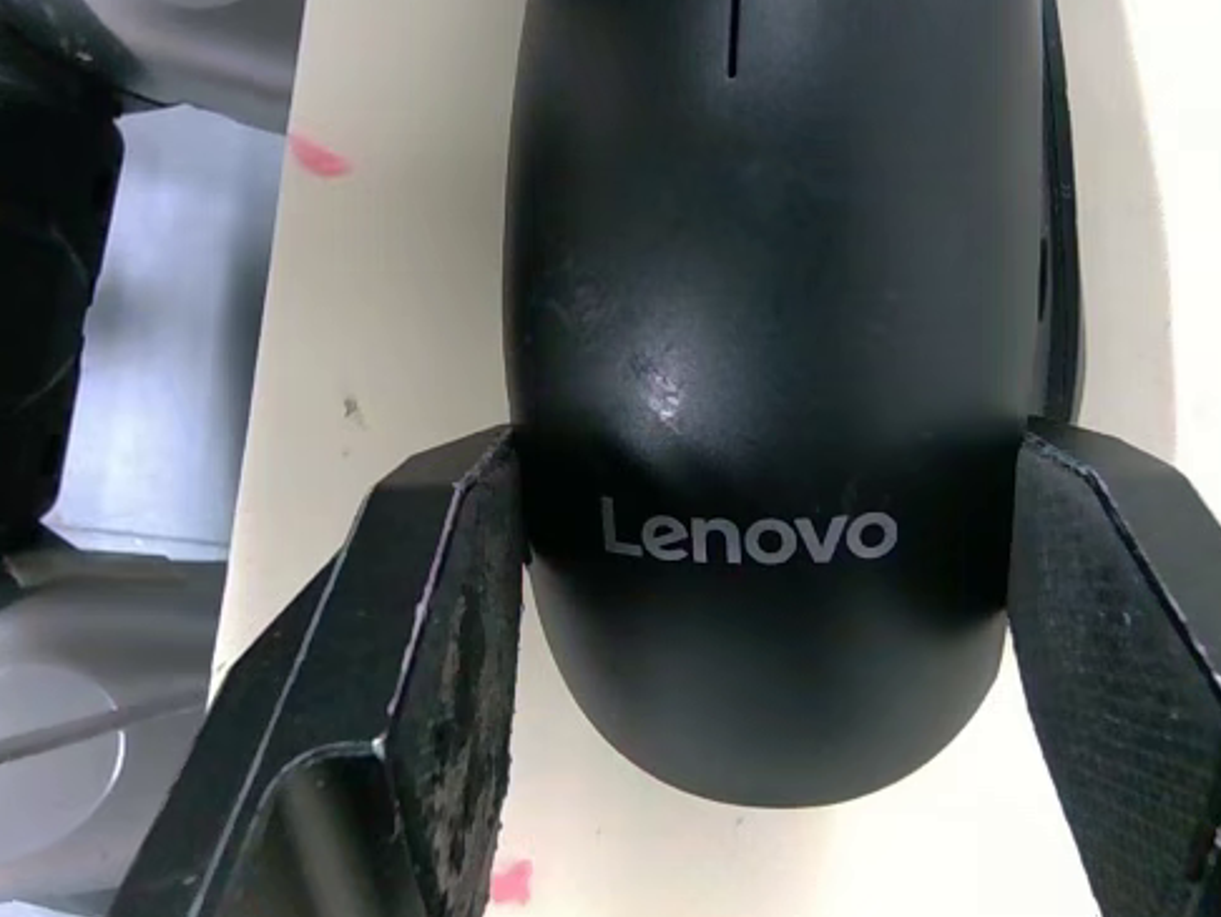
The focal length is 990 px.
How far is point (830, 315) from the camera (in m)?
0.085
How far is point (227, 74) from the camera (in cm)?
28.6
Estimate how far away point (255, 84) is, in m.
0.291
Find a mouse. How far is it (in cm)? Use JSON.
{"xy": [775, 192], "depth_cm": 8.6}
